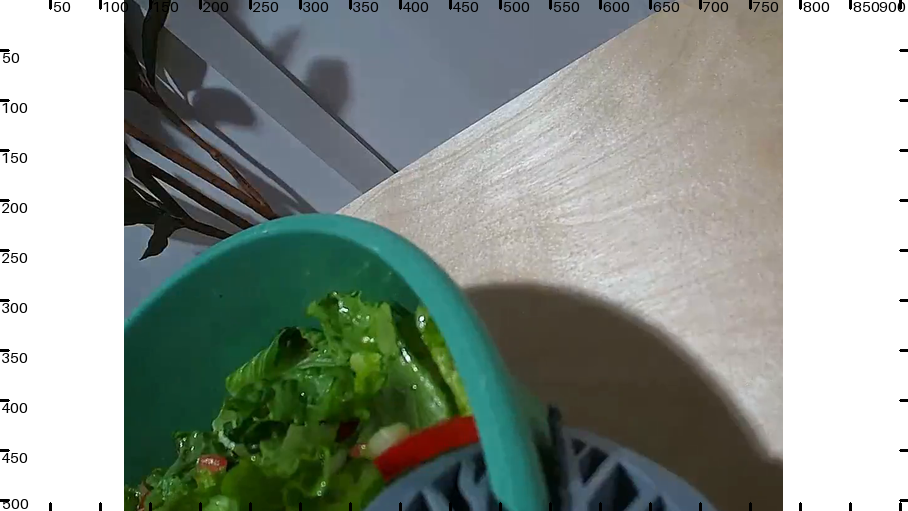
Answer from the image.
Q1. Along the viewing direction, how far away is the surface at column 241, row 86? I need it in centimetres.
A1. Depth: 132.8 centimeters.

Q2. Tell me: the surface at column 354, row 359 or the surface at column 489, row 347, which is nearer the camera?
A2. The surface at column 489, row 347 is nearer the lens.

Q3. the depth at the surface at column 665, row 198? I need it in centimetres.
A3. 19.3 centimeters from the camera.

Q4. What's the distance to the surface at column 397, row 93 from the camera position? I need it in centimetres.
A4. 156.5 centimeters or so.

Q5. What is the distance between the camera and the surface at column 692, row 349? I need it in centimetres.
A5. The surface at column 692, row 349 sits about 15.9 centimeters away.

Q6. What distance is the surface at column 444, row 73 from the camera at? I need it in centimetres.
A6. Roughly 152.4 centimeters.

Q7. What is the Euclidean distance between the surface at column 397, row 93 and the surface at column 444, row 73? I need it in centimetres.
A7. About 13.3 centimeters, straight-line.

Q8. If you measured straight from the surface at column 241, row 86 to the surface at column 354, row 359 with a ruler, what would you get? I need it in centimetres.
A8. About 131.2 centimeters.

